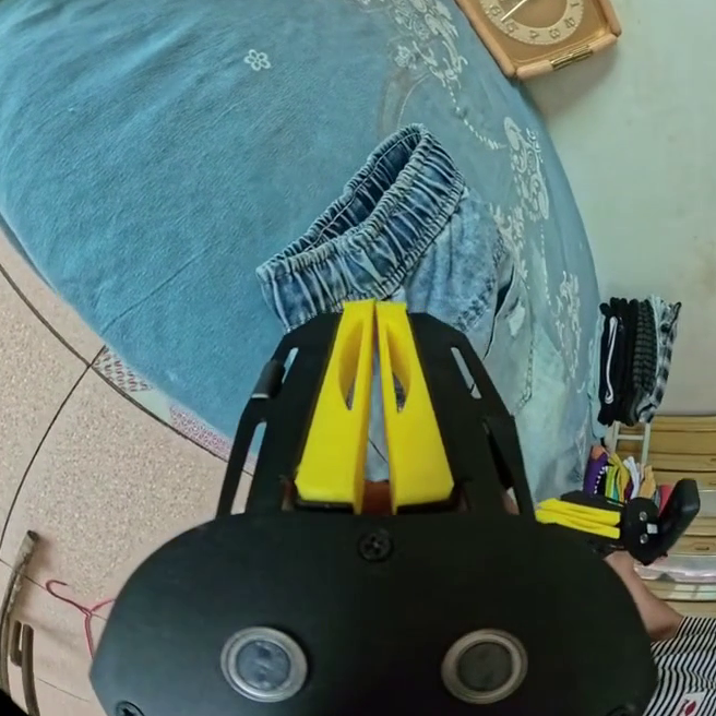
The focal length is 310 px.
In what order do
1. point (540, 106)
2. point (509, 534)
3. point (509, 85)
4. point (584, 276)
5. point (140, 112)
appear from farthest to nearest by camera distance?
1. point (584, 276)
2. point (540, 106)
3. point (509, 85)
4. point (140, 112)
5. point (509, 534)

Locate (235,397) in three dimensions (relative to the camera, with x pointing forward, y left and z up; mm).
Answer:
(209, 87, -30)

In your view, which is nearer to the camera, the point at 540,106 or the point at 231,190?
the point at 231,190

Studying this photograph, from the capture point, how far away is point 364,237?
0.194 meters

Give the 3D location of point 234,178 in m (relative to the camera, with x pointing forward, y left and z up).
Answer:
(0.183, 0.090, 0.123)

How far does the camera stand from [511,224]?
1.579 ft

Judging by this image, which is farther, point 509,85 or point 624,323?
point 624,323

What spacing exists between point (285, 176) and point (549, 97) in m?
1.000

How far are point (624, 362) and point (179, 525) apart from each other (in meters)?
1.554

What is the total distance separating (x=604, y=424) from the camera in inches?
41.23

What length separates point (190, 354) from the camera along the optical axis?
0.186 m

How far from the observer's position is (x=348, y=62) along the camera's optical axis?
0.234 metres

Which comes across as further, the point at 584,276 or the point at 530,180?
the point at 584,276

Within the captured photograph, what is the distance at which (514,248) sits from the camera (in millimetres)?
489

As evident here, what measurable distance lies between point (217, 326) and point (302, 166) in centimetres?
14.5

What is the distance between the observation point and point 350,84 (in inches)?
9.39

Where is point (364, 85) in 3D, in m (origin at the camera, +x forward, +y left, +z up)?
(0.249, -0.002, 0.294)

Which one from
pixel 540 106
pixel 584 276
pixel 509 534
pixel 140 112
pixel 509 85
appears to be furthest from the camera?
pixel 584 276

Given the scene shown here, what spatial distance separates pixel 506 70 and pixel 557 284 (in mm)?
580

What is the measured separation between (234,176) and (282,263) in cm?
7.8

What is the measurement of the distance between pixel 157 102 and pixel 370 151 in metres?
0.202

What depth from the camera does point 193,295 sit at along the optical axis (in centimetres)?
17.9

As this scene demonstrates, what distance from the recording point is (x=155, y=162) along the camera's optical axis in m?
0.147
